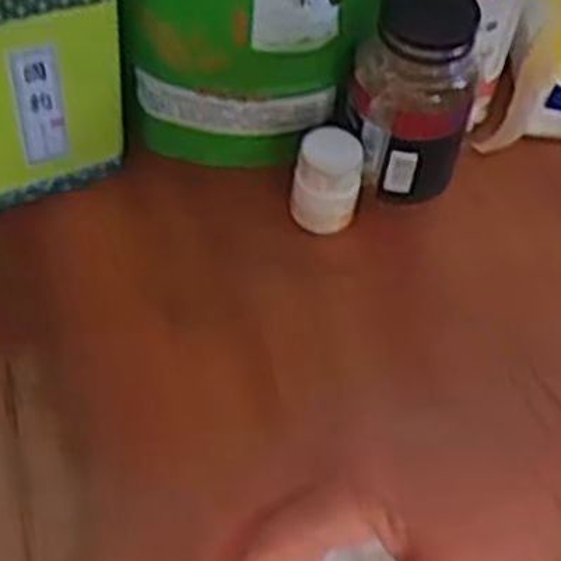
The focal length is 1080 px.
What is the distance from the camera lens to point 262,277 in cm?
54.8

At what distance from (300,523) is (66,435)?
187mm

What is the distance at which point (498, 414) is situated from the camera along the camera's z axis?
340mm

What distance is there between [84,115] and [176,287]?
0.314ft

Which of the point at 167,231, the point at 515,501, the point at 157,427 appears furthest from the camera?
the point at 167,231

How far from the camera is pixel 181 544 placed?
0.473 metres

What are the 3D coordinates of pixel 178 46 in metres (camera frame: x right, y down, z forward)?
(-0.050, -0.115, 0.536)

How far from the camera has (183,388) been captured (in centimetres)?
51.5

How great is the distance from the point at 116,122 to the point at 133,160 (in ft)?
0.108

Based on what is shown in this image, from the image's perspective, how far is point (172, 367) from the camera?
518mm

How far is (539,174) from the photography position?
1.989 ft

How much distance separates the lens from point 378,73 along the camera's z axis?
583 millimetres

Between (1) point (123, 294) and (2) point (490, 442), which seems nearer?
(2) point (490, 442)

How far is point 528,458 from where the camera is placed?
0.324 m

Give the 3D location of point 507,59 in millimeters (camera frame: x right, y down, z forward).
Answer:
(123, -120, 588)

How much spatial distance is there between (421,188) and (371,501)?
0.269 meters

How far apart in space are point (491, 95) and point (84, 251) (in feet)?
0.784

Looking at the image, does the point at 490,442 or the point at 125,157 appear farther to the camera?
the point at 125,157

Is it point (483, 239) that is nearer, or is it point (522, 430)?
point (522, 430)

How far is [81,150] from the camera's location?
0.554 metres

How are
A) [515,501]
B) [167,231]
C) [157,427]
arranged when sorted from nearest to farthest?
1. [515,501]
2. [157,427]
3. [167,231]

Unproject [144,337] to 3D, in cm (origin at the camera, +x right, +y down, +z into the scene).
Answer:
(-6.6, 2.8, 52.2)

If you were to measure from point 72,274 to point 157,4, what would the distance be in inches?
5.39
